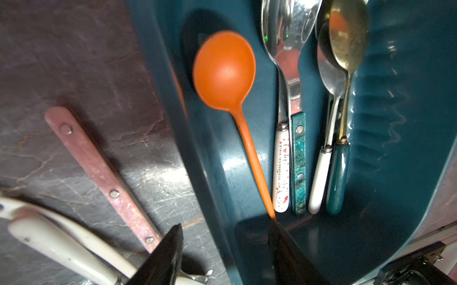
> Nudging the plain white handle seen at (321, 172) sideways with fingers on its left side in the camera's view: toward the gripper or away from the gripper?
Away from the gripper.
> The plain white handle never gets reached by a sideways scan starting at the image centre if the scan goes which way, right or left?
Left.
